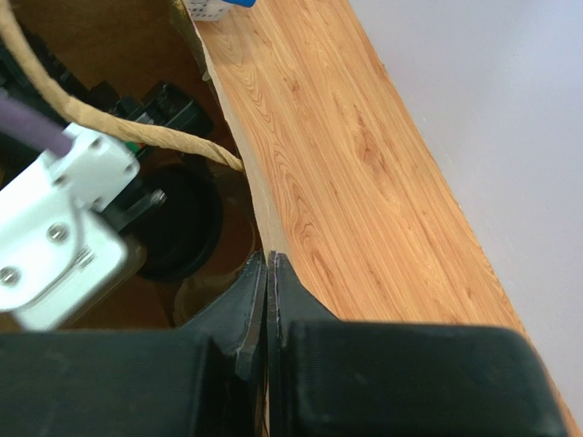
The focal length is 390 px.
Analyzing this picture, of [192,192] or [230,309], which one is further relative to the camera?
[192,192]

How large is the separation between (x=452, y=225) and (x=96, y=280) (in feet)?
2.226

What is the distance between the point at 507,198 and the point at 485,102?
0.528 feet

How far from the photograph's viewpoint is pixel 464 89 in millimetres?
674

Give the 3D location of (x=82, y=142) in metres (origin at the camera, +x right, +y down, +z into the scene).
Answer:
(-0.065, -0.024, 0.117)

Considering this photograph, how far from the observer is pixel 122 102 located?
167mm

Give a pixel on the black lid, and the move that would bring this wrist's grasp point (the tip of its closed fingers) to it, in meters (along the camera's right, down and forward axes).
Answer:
(180, 223), offset (-0.062, -0.014, 0.103)

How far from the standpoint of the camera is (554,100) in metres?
0.578

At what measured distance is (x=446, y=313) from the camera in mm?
617

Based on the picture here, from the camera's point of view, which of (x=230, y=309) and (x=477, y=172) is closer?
(x=230, y=309)

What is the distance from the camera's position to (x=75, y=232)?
0.382 feet

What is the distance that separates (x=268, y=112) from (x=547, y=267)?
502 millimetres

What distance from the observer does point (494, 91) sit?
637 mm

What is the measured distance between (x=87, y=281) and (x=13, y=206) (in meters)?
0.032

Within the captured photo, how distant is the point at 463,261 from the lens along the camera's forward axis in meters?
0.682

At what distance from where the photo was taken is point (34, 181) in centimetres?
11.4

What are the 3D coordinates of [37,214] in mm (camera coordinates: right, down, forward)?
(-78, -1, 115)
